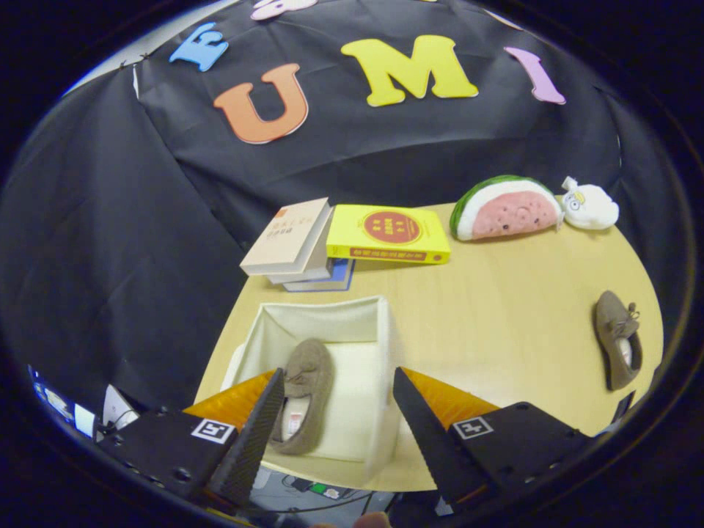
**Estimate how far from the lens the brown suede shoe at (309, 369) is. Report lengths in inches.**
roughly 13.4 inches

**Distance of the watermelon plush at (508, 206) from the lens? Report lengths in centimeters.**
roughly 41.2 centimeters

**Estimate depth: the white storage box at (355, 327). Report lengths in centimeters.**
roughly 34.1 centimeters

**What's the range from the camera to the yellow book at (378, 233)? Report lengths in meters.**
roughly 0.507 meters

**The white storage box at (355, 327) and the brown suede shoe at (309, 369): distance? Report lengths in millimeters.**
roughly 109 millimeters

